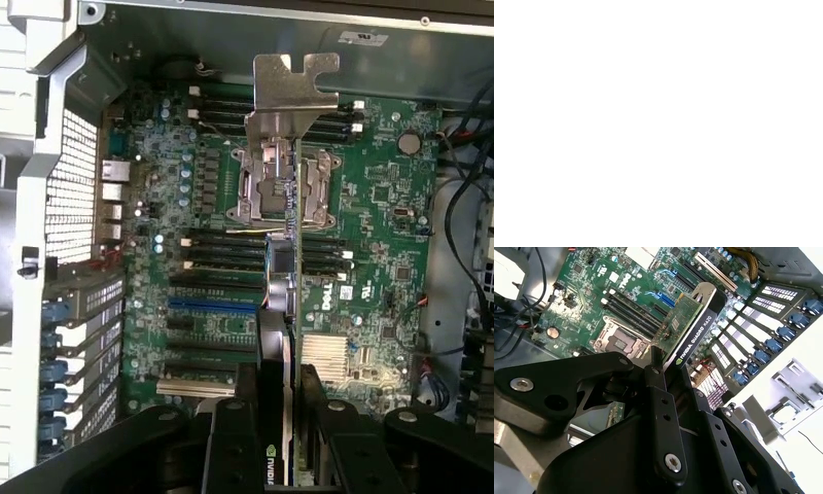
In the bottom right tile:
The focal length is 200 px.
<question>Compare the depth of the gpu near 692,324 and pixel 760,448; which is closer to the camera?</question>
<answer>Pixel 760,448</answer>
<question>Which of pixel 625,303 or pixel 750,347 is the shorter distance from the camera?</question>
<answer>Pixel 750,347</answer>
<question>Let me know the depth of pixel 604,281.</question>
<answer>33.4cm</answer>
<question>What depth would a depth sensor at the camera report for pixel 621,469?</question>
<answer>6.3cm</answer>
